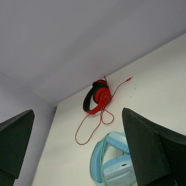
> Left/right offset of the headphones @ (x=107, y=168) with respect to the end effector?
7.7 cm right.
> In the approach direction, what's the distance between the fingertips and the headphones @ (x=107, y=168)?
3.7 cm.
